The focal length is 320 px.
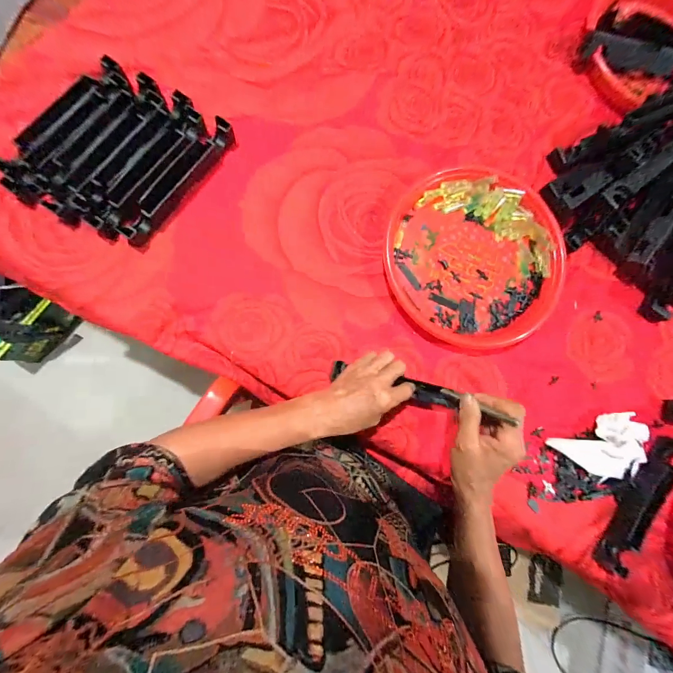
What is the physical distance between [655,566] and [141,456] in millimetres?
670

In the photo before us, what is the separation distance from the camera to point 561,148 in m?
0.50

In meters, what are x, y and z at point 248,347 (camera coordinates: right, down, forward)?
(-0.115, 0.015, 0.421)

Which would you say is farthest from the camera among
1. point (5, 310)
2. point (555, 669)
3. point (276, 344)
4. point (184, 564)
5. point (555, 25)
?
point (555, 669)

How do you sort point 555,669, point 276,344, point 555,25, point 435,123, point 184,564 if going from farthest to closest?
point 555,669 > point 555,25 > point 435,123 > point 276,344 > point 184,564

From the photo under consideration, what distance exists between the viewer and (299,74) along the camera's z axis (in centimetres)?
46.2

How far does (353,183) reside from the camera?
0.46m

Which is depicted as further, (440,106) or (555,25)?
(555,25)

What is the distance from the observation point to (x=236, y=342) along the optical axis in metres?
0.42

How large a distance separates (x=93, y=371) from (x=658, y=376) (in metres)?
1.25

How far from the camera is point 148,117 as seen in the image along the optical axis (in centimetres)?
41.1

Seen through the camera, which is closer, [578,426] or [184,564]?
[184,564]

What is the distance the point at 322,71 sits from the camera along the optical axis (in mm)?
466

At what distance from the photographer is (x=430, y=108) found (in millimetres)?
490

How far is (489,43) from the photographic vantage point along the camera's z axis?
518 mm

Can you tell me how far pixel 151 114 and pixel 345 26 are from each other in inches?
12.25

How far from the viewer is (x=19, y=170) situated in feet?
1.26

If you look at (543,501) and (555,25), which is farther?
(555,25)

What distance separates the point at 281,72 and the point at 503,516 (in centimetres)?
70.1

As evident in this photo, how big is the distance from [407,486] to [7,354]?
0.99 meters

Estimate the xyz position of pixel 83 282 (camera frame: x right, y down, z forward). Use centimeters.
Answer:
(-30.9, -6.7, 39.7)

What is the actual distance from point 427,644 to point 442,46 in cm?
71.4

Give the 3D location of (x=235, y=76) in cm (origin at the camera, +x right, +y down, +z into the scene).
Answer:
(-13.8, -35.7, 44.3)
